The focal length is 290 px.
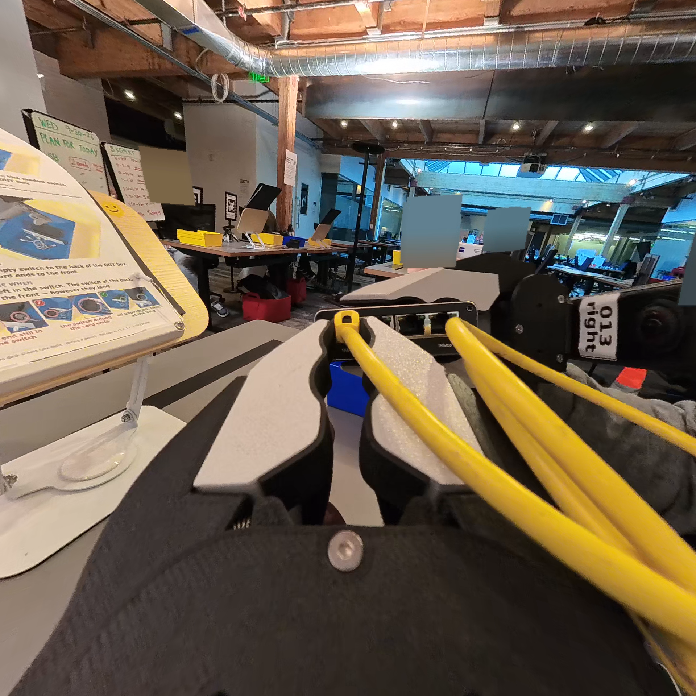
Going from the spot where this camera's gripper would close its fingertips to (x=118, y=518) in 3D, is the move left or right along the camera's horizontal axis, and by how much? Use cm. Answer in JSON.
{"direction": "left", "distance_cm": 4.5}

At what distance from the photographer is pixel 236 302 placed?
3476 mm

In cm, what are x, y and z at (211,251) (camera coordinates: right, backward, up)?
(-104.1, -222.8, 73.4)

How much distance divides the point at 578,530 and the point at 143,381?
480mm

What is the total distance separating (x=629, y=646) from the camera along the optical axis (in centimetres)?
4.2

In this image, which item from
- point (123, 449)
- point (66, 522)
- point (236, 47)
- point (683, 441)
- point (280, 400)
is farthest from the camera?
point (236, 47)

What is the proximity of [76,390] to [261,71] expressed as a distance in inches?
187.20

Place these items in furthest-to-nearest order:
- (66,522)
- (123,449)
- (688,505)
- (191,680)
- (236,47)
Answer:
(236,47) → (123,449) → (66,522) → (688,505) → (191,680)

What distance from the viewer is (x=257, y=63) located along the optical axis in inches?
140.24

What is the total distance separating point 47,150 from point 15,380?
135.0cm

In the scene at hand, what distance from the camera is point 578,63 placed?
2.667 meters

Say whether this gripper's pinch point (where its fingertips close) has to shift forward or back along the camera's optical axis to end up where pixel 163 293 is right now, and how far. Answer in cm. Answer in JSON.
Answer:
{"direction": "forward", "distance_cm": 25.2}

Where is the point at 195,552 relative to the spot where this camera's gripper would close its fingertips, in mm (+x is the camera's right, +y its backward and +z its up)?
(-26, 94, -45)

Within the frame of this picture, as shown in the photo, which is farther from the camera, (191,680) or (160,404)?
(160,404)

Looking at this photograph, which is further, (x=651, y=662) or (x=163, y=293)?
(x=163, y=293)

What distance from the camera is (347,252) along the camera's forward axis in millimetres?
4306

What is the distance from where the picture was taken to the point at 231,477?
6.4 cm

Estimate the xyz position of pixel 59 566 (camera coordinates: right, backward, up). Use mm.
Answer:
(-267, -270, -202)

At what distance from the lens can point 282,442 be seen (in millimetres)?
72

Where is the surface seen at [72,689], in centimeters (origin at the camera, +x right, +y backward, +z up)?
(-3.4, -3.6, -4.2)

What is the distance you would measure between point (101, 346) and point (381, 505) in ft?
1.177

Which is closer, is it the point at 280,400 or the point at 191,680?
the point at 191,680

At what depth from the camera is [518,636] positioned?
4.0 cm

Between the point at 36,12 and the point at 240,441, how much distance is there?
23.978ft

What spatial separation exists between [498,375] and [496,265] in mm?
142

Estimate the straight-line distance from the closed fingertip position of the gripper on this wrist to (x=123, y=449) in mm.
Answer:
418

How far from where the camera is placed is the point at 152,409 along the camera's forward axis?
48.2 cm
